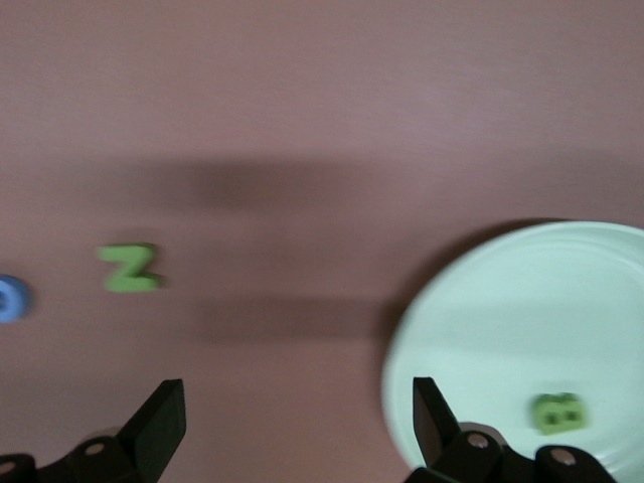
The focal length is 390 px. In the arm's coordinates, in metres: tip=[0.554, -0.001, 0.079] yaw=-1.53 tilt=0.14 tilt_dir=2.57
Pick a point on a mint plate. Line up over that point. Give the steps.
Mint plate: pixel (503, 313)
Where the gripper would land: (316, 306)
Gap right in the picture ~ 0.115 m
Gap up in the picture ~ -0.003 m
Picture right, in the arm's axes = (cos(yaw), sin(yaw)) = (cos(-1.53), sin(-1.53)) = (0.041, -0.999)
Picture up, in the arm's axes = (-sin(yaw), cos(yaw)) = (0.999, 0.041)
Move = gap right * picture right + gap up * picture up = 0.115 * (0.041, -0.999) + (-0.003) * (0.999, 0.041) = (0.002, -0.115) m
Target = tip + move = (0.554, -0.001) + (0.002, -0.115) = (0.556, -0.116) m
Distance to move = sqrt(0.002**2 + (-0.115)**2) = 0.115 m
Lined up already (within 0.02 m)? 0.115 >= 0.02, so no
